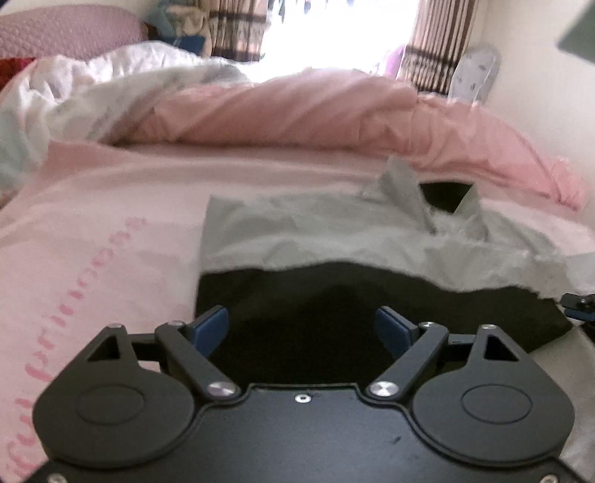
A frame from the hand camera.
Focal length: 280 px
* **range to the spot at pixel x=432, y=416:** 4.7 cm
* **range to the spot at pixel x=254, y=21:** 138.5 cm
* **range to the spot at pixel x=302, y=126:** 40.5 cm
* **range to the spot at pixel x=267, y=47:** 161.2 cm
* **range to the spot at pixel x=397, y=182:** 26.3 cm
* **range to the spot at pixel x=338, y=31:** 208.2 cm
